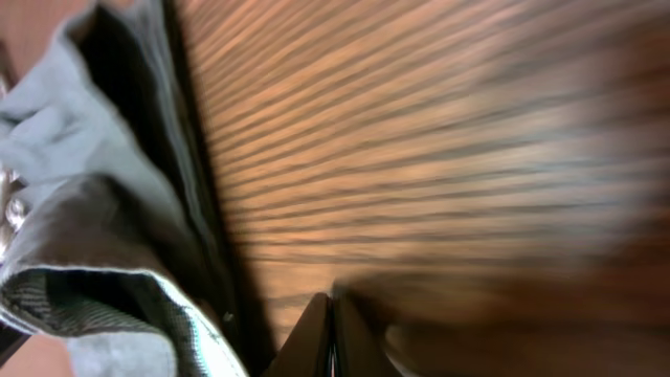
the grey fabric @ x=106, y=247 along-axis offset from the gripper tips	32 mm.
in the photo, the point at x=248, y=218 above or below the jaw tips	Above.
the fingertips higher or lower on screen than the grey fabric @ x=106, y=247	Lower.
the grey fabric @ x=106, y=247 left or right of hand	Left.
